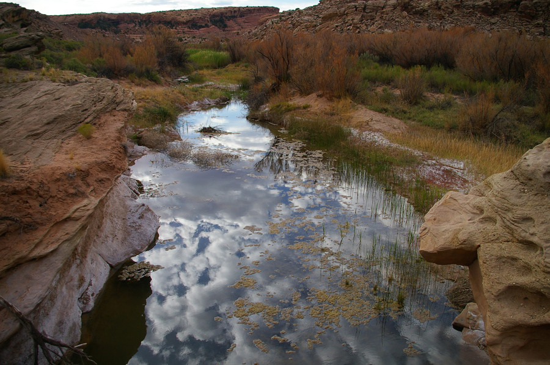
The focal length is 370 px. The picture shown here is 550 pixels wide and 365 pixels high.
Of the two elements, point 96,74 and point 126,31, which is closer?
point 96,74

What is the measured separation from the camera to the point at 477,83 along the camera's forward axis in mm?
11953

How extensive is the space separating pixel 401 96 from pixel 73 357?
37.6ft

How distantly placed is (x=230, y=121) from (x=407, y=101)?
19.5ft

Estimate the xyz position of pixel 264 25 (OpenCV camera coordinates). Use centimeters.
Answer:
(-101, -1583, 3738)

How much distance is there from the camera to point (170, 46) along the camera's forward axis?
21344mm

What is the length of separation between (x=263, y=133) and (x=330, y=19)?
77.1ft

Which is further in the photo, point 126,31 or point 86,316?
point 126,31

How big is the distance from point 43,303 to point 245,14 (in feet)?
237

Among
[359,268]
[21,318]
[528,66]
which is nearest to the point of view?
[21,318]

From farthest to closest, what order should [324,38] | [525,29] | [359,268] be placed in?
[525,29]
[324,38]
[359,268]

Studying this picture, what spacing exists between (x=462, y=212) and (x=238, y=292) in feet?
8.17

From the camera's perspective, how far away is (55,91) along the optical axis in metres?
6.07

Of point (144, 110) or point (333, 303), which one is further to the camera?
point (144, 110)

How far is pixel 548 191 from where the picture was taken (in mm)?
2584

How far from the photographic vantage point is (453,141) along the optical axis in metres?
8.33

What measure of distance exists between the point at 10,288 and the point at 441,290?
13.8 feet

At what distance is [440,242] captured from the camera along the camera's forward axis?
3170 millimetres

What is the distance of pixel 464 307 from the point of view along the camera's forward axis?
3.92m

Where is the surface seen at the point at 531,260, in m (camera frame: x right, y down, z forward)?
(1.75, 0.53, 2.54)

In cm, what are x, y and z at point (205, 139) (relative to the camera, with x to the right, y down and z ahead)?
(-199, -122, 1055)

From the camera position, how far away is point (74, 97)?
231 inches

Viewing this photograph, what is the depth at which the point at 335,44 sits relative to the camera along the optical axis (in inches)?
599
